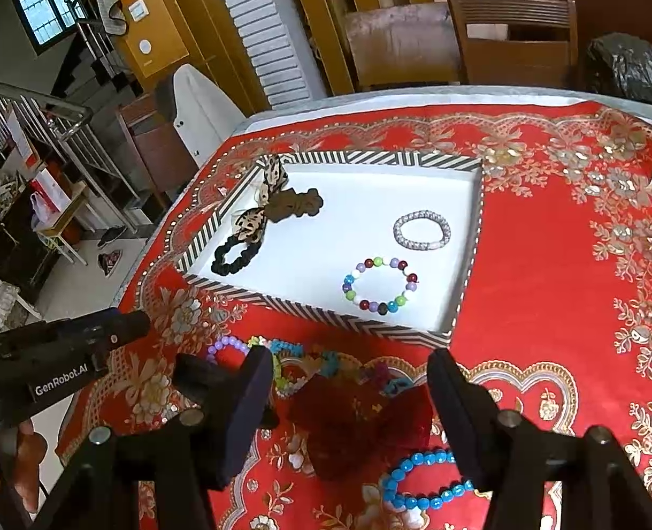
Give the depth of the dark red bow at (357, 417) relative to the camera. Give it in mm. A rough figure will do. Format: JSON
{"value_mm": 246}
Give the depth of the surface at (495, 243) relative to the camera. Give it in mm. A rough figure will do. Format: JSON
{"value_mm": 305}
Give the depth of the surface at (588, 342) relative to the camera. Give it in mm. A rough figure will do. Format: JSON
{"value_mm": 210}
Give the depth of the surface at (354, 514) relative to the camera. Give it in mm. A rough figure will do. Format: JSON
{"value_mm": 196}
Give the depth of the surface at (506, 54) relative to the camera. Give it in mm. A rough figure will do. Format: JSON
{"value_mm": 681}
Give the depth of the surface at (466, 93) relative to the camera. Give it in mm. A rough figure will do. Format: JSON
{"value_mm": 521}
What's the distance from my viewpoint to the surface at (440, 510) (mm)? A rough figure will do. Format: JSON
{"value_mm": 178}
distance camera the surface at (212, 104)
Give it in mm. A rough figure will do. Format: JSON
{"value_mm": 935}
